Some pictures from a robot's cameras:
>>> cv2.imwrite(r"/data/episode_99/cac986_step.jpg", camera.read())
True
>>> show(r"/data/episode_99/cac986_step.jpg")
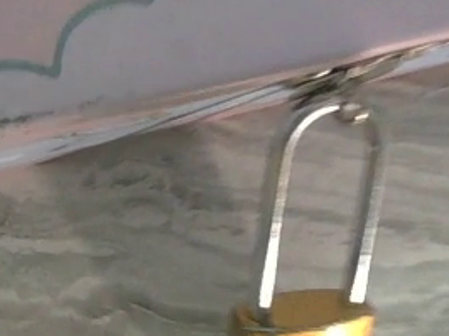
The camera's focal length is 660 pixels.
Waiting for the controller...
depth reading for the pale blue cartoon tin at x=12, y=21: 0.07 m
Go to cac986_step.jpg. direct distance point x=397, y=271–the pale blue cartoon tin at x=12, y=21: 0.12 m
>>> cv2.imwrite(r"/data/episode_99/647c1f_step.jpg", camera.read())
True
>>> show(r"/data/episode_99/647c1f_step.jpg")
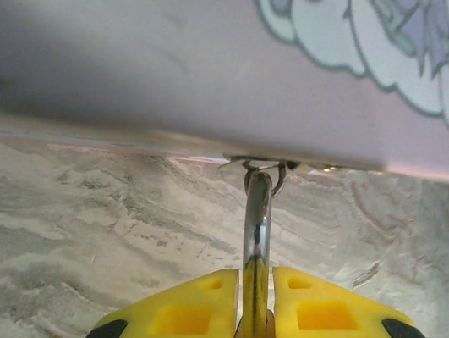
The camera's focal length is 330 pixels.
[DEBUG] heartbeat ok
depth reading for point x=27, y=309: 0.09 m
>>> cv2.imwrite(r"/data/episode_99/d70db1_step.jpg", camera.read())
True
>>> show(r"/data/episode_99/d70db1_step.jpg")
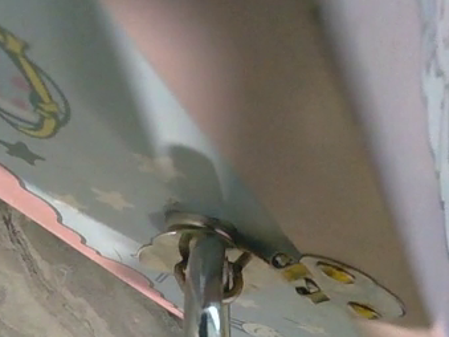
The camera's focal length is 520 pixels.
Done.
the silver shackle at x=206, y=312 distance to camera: 0.06 m
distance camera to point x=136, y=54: 0.05 m
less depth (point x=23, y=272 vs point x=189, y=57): Point x=189, y=57
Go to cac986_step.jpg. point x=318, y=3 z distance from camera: 0.08 m
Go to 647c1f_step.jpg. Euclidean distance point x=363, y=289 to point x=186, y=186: 0.12 m
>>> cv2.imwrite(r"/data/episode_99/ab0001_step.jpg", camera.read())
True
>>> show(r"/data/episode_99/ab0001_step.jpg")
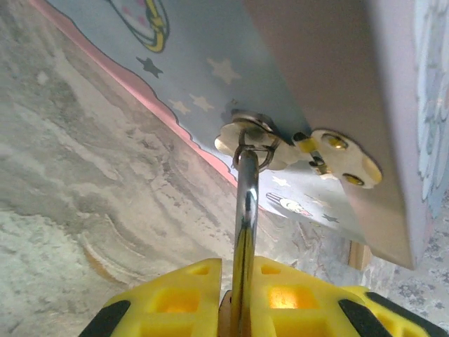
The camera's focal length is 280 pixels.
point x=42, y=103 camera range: 0.07 m
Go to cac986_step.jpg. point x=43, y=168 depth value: 0.14 m
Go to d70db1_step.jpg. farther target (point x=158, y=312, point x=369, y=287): Point x=158, y=312
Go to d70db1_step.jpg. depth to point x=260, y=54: 0.04 m
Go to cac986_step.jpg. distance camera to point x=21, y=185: 0.14 m
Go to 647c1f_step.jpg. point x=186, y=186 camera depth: 0.11 m
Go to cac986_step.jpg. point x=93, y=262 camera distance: 0.14 m
